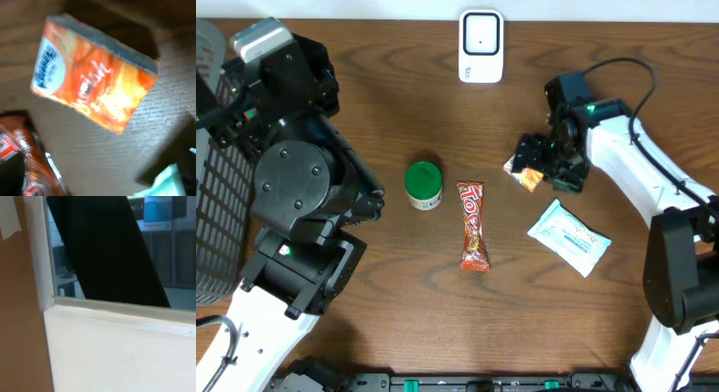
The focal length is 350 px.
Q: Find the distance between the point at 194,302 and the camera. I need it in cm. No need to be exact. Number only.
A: 59
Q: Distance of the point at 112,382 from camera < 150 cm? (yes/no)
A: yes
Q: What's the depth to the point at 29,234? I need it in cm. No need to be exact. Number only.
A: 74
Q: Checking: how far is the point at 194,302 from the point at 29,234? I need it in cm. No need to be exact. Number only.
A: 37
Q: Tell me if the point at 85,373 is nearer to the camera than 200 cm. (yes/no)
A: yes
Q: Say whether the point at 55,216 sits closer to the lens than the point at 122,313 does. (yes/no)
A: no
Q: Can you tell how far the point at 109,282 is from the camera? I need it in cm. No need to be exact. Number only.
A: 70
